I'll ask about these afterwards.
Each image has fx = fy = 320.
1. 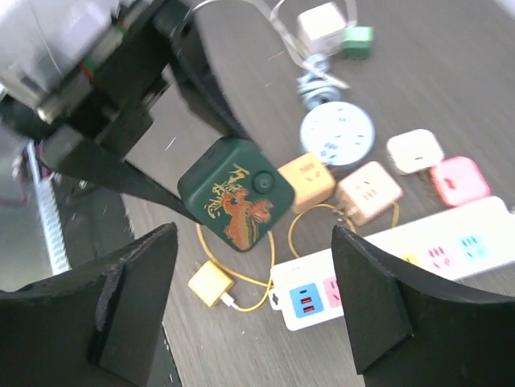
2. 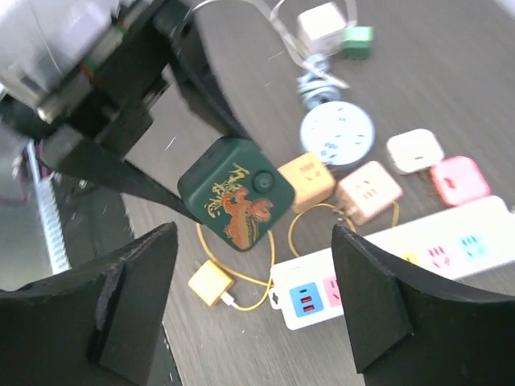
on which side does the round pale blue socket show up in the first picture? right
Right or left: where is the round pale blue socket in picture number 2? right
